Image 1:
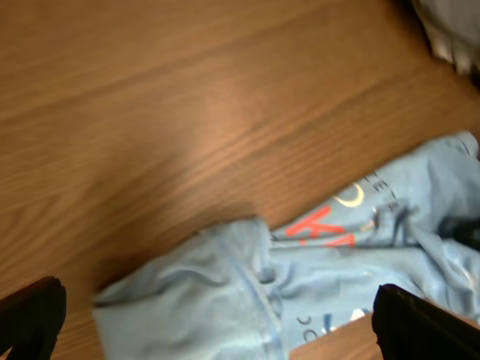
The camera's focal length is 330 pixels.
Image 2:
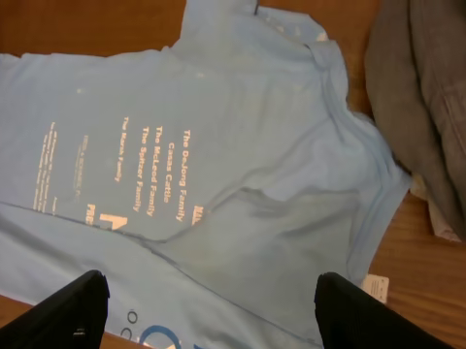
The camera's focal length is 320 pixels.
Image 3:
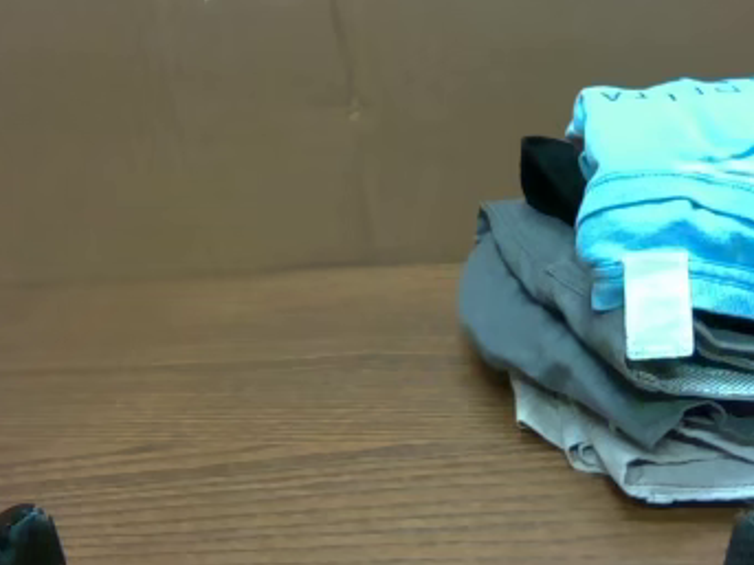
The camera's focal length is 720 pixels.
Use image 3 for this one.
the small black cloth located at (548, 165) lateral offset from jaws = 10 cm to the right
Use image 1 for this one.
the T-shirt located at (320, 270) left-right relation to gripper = right
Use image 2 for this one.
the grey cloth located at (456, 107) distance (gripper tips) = 25 cm
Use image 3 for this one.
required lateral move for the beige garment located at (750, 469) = right
